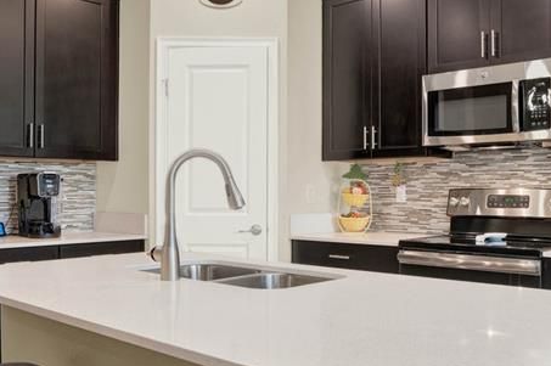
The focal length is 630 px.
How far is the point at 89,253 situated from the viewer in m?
3.79

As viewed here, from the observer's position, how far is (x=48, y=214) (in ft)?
12.7

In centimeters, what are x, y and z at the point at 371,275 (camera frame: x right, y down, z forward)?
(32, 31, 210)

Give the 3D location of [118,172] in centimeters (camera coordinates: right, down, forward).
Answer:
(-107, -7, 439)

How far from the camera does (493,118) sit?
3386 millimetres

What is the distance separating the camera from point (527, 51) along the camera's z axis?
328 cm

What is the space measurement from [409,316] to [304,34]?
3.13 metres

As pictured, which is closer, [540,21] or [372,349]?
[372,349]

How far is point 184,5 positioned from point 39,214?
1.58 metres

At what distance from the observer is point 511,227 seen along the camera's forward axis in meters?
3.62

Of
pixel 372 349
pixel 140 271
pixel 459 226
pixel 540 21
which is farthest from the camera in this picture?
pixel 459 226

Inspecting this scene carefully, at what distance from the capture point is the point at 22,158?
3.91 meters

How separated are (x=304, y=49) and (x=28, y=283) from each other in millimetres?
2812

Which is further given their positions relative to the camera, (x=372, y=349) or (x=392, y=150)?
(x=392, y=150)

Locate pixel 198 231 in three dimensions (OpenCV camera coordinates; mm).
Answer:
(-481, 313, 4017)

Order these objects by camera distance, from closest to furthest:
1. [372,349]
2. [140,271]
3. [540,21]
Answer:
[372,349], [140,271], [540,21]

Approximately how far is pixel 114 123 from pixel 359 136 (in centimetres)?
166

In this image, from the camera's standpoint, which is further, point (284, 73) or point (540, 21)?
point (284, 73)

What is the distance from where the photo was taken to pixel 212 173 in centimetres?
402

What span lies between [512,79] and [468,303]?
2.07 metres

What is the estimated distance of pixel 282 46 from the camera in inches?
159

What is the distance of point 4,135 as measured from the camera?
381 cm

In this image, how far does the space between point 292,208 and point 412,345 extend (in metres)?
2.99
